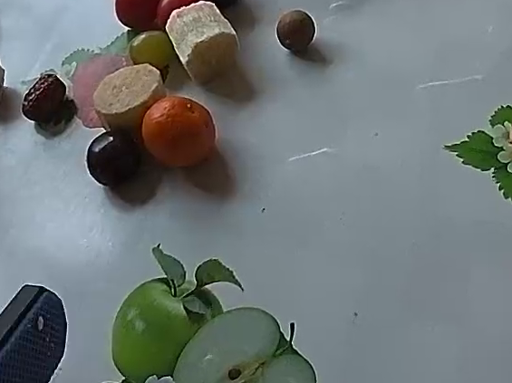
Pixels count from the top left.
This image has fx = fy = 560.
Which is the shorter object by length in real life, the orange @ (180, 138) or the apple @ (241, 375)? orange
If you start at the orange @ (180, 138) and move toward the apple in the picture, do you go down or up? down
